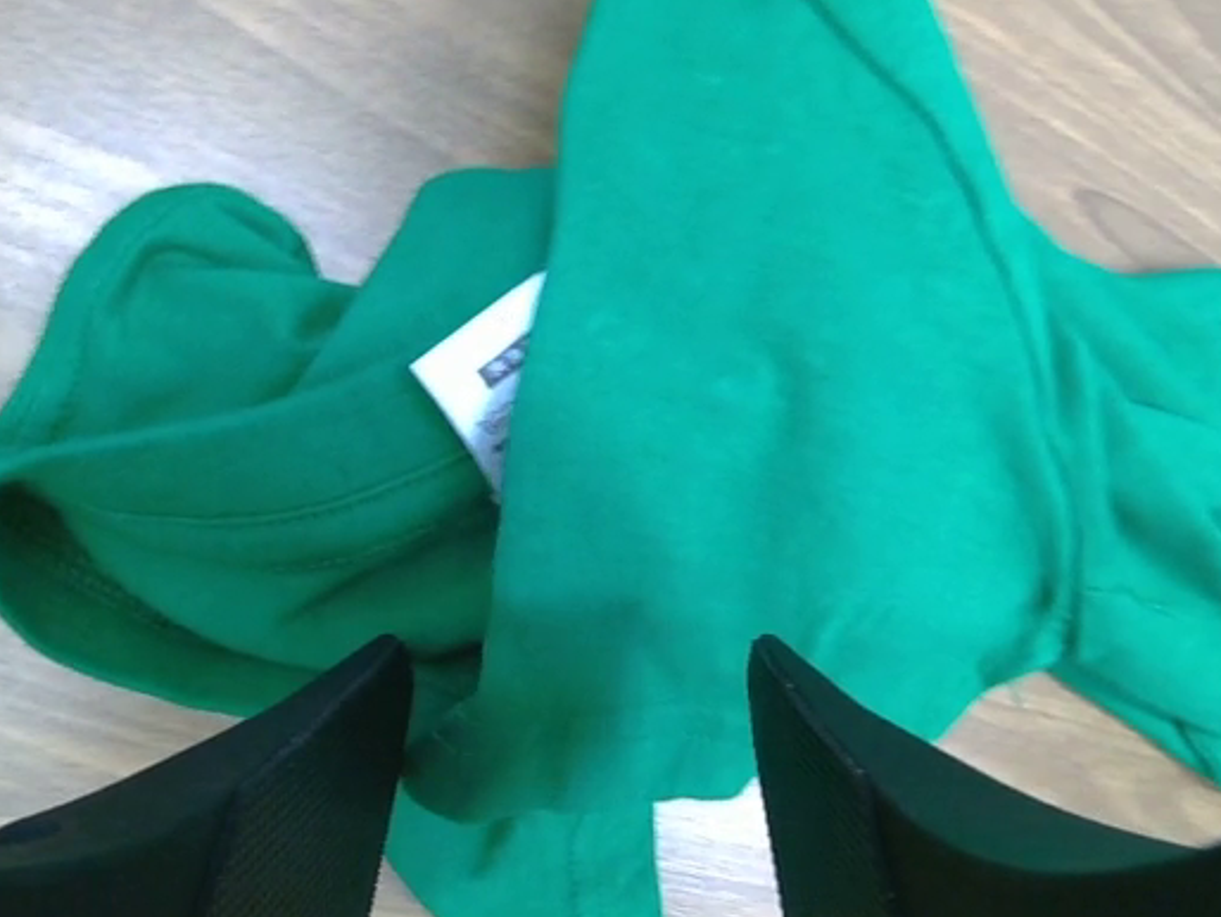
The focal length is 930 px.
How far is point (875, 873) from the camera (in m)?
0.080
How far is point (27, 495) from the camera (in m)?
0.153
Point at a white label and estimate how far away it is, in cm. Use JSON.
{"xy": [481, 388], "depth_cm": 15.8}
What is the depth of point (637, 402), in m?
0.168
